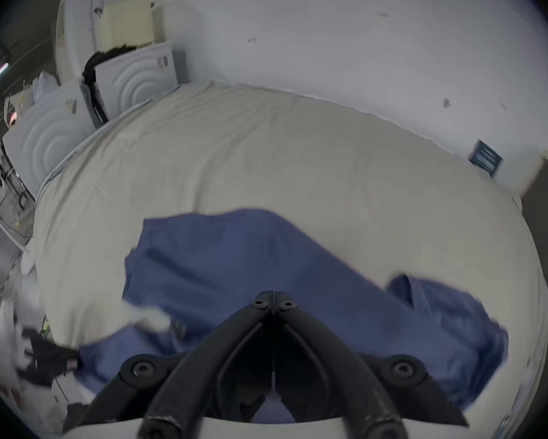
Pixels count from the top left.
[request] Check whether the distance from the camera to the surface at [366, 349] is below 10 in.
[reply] yes
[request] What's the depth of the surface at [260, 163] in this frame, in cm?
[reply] 35.7 cm
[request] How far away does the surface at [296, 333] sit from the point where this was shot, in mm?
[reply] 70 mm
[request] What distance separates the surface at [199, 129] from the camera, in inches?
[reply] 18.0 in
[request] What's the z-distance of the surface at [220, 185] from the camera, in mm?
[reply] 318 mm
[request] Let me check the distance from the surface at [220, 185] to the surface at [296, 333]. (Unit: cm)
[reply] 28.9 cm
